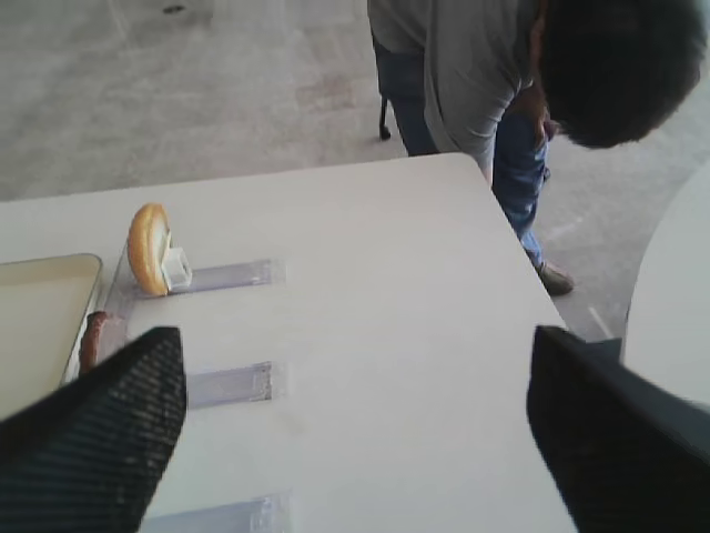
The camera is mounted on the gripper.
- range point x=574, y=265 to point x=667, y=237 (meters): 1.1
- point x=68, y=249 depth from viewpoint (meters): 0.7
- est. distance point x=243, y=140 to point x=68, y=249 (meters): 1.9
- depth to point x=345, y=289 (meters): 0.6
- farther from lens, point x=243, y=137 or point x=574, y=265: point x=243, y=137
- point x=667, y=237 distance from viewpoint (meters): 0.7
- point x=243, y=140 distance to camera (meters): 2.5
